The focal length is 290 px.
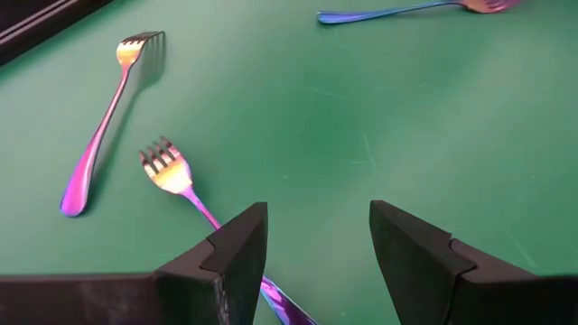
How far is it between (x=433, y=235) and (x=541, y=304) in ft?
0.116

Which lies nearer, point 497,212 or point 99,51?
point 497,212

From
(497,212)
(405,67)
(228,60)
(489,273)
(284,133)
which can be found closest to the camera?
(489,273)

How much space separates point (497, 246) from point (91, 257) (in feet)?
0.811

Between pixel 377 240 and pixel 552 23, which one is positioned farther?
pixel 552 23

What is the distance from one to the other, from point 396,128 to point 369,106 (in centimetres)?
2.8

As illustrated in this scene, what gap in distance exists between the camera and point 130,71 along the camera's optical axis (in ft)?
0.916

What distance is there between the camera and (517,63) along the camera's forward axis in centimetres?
23.3

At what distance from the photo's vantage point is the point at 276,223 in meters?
0.186

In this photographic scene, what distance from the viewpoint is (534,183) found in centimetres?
18.1

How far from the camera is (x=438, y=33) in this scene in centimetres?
26.1

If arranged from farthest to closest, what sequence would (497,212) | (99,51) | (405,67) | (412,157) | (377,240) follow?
(99,51) > (405,67) > (412,157) > (497,212) > (377,240)

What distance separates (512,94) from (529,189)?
3.17 inches

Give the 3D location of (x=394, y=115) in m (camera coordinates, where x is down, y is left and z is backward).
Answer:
(-0.039, -0.077, -0.220)

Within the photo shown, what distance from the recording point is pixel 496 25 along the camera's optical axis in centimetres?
25.8

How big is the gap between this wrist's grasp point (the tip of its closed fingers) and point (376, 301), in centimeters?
8.1

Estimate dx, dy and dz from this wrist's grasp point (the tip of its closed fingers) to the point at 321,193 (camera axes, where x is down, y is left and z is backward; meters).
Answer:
(-0.001, -0.009, -0.084)

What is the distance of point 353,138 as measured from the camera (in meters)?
0.213

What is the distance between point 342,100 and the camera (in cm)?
23.3

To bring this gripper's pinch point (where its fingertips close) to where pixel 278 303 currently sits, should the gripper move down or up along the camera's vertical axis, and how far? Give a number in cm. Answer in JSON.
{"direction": "down", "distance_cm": 5.7}

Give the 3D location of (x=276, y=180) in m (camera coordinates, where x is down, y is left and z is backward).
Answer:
(0.010, 0.010, -0.202)

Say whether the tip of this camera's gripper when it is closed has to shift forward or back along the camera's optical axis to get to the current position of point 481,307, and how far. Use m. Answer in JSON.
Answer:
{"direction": "back", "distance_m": 0.058}

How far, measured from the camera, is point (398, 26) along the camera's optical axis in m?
0.272

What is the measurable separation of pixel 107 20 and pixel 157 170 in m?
0.249

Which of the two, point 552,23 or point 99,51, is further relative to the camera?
point 99,51

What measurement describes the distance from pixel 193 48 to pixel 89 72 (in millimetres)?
105

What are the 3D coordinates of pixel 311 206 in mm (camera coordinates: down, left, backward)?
(26, -13, -190)
